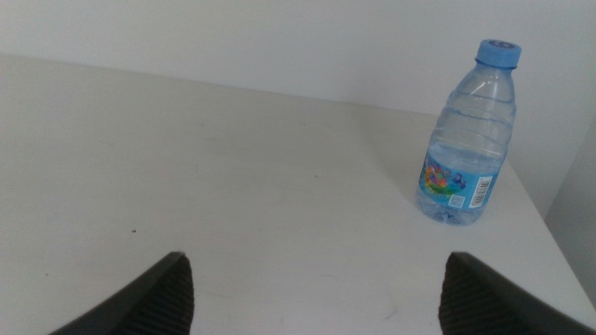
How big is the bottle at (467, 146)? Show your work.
True span ≈ 16.6 cm
Opposite edges: (443, 221), (503, 41)
Apparent span = √((503 - 443)² + (221 - 41)²) = 190 px
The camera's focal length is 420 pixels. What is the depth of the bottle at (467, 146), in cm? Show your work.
Distance from the camera = focal length · true span / apparent span = 420 · 16.6 / 190 = 36.7 cm
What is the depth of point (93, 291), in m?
0.300
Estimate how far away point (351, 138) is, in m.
0.544
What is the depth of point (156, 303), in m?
0.091
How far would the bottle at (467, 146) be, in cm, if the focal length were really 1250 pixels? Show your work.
Distance from the camera = focal length · true span / apparent span = 1250 · 16.6 / 190 = 109.2 cm
